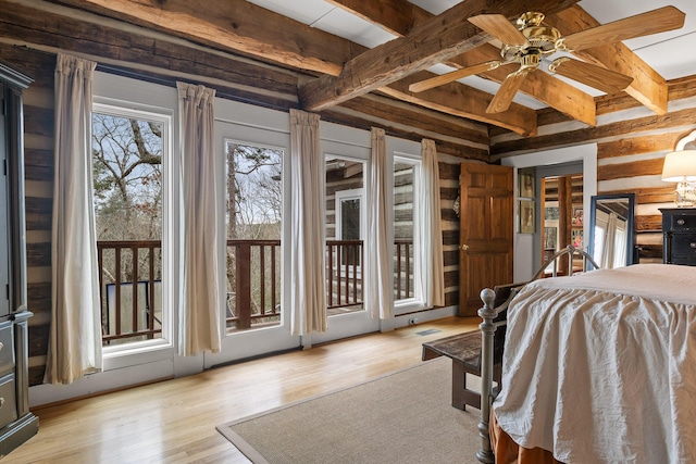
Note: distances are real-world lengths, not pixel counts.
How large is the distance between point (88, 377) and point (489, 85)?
15.3ft

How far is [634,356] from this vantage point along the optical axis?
55.5 inches

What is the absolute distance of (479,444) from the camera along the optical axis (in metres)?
2.19

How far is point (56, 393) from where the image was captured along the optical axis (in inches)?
107

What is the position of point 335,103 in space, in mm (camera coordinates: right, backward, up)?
(-115, -3695, 1182)

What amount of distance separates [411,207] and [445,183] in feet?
2.44

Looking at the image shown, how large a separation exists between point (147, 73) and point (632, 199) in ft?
16.7

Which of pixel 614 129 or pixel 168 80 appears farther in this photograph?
pixel 614 129

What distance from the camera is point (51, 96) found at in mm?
2701

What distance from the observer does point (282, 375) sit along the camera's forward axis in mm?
3266

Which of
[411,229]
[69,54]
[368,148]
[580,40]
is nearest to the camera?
[580,40]

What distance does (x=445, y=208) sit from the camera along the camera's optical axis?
544 centimetres

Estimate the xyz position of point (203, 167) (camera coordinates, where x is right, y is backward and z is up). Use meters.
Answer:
(-1.16, -3.23, 0.52)

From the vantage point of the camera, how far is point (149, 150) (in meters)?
3.74

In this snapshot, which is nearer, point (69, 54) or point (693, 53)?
point (69, 54)

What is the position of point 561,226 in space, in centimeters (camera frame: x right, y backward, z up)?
(416, -782, 11)

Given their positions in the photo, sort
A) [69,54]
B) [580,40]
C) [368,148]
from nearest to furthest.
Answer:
[580,40], [69,54], [368,148]

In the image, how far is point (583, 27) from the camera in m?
2.98

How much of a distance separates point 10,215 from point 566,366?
112 inches

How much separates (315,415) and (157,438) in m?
0.92

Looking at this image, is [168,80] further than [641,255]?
No

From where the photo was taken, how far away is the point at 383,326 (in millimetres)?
4660

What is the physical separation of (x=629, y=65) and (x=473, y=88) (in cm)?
149
